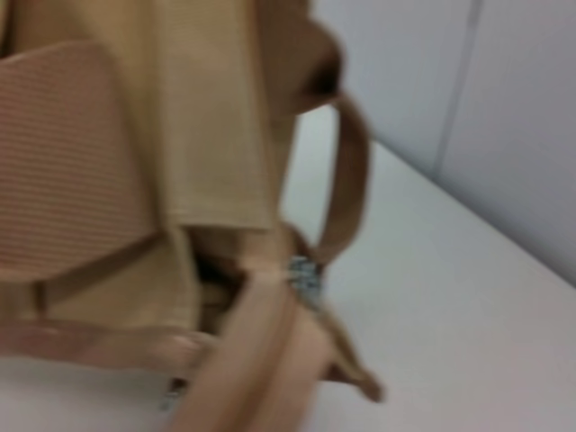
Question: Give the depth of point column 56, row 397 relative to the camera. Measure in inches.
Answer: 15.1

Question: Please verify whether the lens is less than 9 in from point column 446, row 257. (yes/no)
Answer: No.

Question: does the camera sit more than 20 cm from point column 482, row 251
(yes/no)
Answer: Yes.

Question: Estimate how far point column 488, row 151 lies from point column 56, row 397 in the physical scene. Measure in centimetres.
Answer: 44.4

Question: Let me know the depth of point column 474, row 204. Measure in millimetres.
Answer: 586

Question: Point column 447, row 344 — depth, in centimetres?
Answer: 41.4

